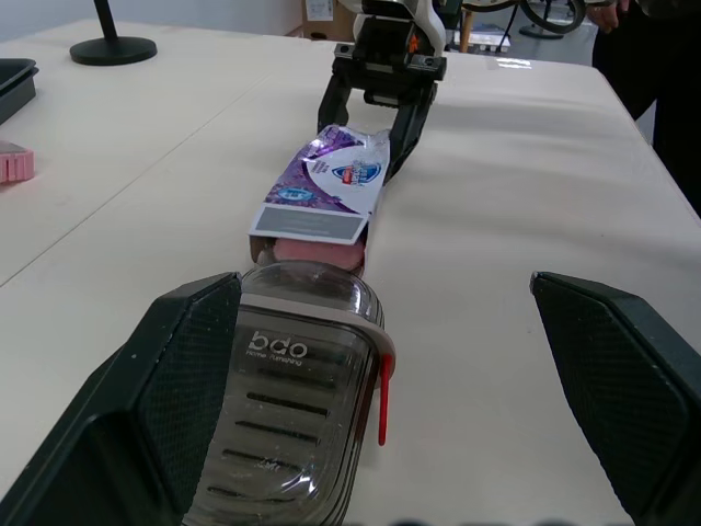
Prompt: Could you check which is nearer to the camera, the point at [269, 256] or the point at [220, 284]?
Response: The point at [220, 284], by the look of it.

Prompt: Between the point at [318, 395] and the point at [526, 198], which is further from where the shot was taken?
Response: Looks like the point at [526, 198].

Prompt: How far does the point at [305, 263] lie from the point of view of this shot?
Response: 18.5 cm from the camera.

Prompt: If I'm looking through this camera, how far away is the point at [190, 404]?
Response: 7.1 cm or so.

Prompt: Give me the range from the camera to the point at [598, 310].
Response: Close to 7.5 cm.

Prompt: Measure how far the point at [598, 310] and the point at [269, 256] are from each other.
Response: It comes to 16.5 cm.

